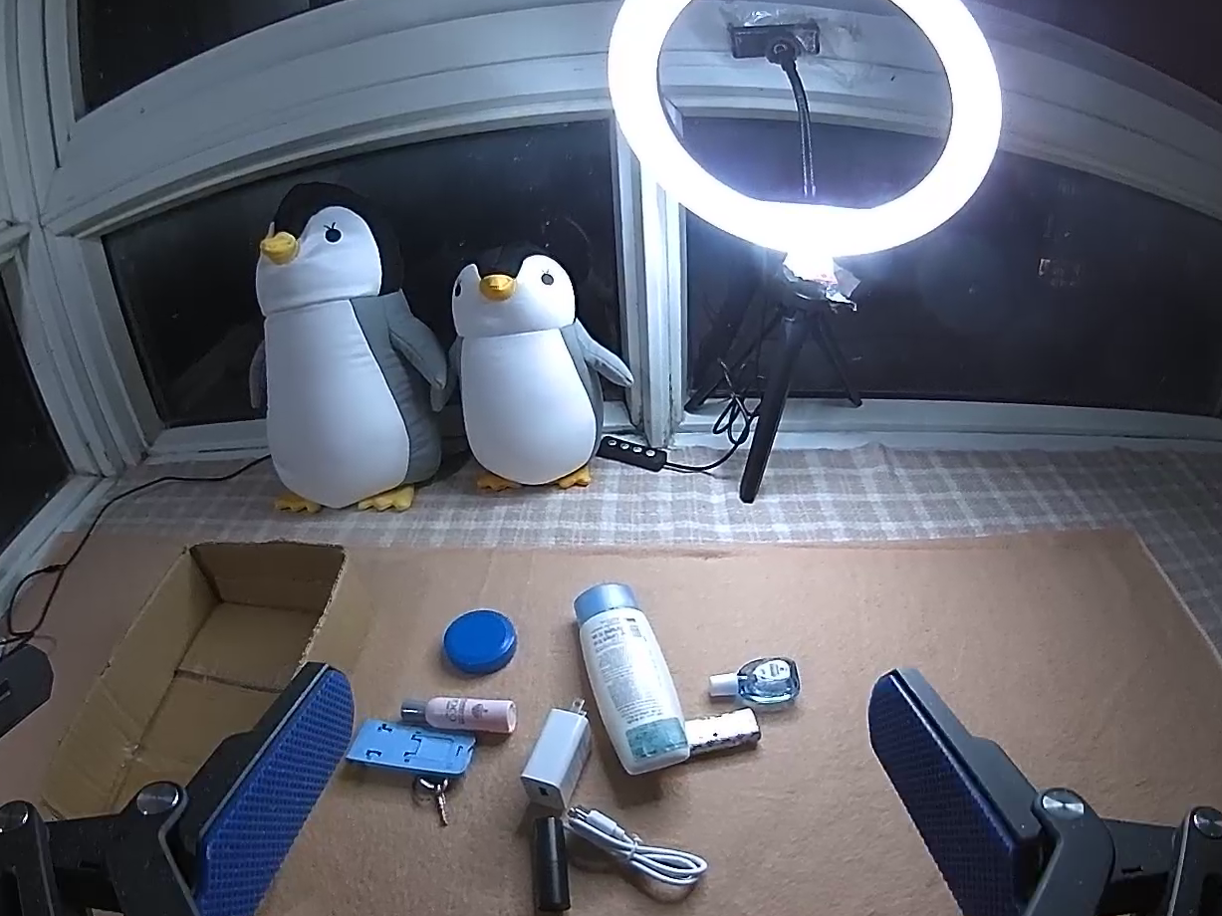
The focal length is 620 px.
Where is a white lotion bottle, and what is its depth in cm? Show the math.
Pixel: (635, 696)
Edge pixels: (592, 688), (666, 665)
Apparent size = sqrt((666 - 592)^2 + (688 - 665)^2) = 77 px
Physical size ≈ 4.6 cm
Depth = focal length * physical size / apparent size = 620 * 4.6 / 77 = 37.0 cm
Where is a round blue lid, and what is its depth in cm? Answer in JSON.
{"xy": [481, 642], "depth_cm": 40.1}
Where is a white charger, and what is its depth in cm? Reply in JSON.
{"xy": [558, 755], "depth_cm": 30.8}
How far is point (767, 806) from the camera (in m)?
0.305
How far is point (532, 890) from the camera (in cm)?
27.3
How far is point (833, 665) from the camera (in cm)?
38.1
